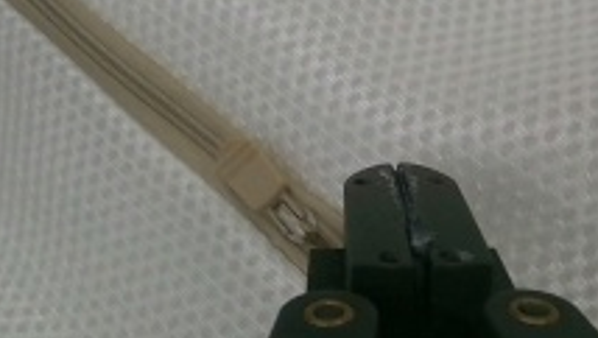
From this vantage point, how far off is the spot at (x=101, y=152)?
Around 15.2 cm.
So is the spot at (x=264, y=157) further from the camera than 20 cm, would you say? Return a boolean.
false
Along the viewing direction, how far away is the spot at (x=515, y=233)?
Approximately 9.8 cm.
which one closer to camera, the spot at (x=210, y=322) or the spot at (x=93, y=263)?
That's the spot at (x=210, y=322).
